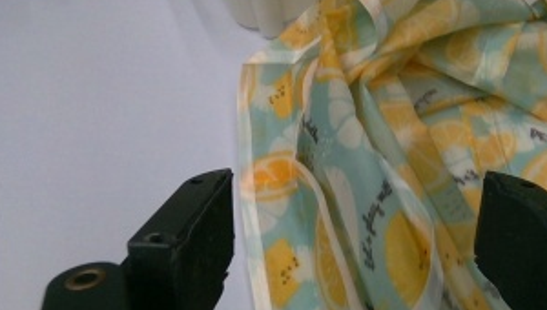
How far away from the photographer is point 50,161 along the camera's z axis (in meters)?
0.243

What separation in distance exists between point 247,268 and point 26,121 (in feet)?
0.574

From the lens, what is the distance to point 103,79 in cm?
27.0

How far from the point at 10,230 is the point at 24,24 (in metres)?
0.169

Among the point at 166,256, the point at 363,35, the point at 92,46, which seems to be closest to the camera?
the point at 166,256

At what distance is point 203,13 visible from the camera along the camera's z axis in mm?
288

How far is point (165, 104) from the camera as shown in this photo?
25.0 centimetres

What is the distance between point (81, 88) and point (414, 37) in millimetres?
209

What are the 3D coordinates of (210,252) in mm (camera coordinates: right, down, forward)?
(-13, 20, 82)

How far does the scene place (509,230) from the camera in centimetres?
8.0

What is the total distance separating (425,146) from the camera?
154 millimetres

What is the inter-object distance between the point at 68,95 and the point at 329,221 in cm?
19.7

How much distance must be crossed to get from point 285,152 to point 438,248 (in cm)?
10.1

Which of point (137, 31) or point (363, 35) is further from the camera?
point (137, 31)

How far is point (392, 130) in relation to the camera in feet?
0.523

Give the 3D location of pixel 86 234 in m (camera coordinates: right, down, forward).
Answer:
(-0.095, 0.041, 0.213)

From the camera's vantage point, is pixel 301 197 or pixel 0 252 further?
pixel 0 252

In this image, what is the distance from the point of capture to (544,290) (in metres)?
0.068

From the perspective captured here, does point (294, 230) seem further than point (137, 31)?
No

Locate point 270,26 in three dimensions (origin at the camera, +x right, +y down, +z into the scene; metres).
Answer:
(-0.001, -0.080, 0.252)

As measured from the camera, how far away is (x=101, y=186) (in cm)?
22.7

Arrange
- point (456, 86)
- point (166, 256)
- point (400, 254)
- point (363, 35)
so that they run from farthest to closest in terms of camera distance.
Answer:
point (456, 86), point (363, 35), point (400, 254), point (166, 256)

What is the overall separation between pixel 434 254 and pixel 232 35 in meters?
0.201
